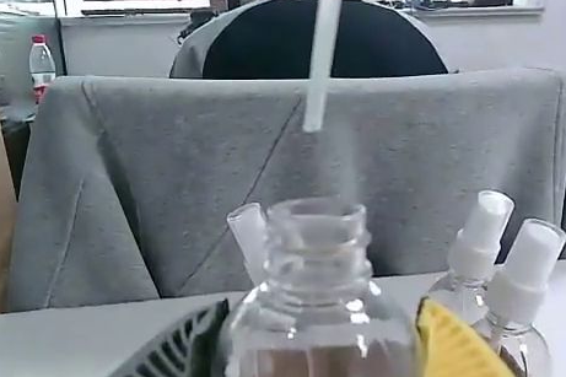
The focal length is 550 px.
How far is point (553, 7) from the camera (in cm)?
208.2
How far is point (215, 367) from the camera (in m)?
0.105
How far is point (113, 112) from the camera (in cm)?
40.8
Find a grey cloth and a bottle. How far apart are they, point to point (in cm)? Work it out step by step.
Grey cloth: pixel (139, 165), depth ≈ 42.6 cm
Bottle: pixel (317, 365), depth ≈ 9.7 cm
Difference across the image ≈ 13.5 cm
Depth difference = 42.6 − 9.7 = 32.9 cm
Distance = √(difference across the image² + depth difference²) = √(13.5² + 32.9²) = 35.6 cm
